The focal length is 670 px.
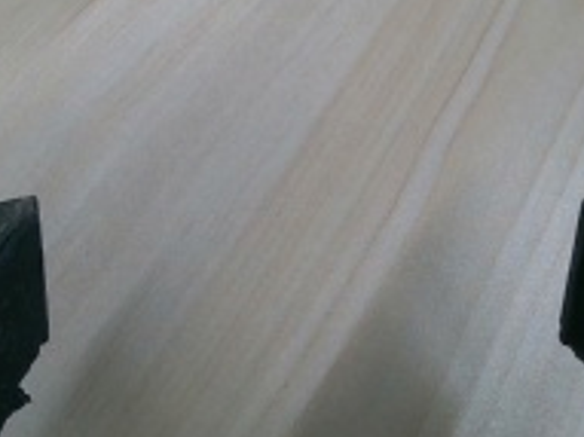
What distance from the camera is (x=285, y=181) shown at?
0.137m

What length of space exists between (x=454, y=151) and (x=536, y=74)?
0.030 m

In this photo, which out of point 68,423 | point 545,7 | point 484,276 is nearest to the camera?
point 68,423

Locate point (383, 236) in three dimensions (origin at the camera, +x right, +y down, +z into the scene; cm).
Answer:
(1.8, 0.4, 13.6)

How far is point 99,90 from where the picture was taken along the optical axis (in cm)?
13.8

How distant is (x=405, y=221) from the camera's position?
0.451 feet

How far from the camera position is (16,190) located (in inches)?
5.02

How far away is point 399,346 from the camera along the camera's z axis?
128 mm

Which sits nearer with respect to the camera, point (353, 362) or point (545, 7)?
point (353, 362)

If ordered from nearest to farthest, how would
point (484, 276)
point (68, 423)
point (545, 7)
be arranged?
point (68, 423), point (484, 276), point (545, 7)

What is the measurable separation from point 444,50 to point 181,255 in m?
0.077

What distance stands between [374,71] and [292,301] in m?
0.056

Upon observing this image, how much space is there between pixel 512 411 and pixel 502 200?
0.140 feet

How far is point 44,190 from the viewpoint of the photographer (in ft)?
0.421

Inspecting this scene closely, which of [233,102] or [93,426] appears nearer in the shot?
[93,426]

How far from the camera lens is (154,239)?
128mm

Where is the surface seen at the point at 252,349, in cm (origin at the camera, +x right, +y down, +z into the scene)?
(-0.8, 2.4, 12.4)

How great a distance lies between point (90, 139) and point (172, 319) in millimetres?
41

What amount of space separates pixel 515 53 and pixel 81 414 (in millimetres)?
122

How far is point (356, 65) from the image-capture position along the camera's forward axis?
0.490ft

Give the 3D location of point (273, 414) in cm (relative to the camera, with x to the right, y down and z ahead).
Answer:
(-0.4, 3.5, 12.0)

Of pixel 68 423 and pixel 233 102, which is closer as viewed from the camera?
pixel 68 423

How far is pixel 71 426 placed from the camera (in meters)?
0.115
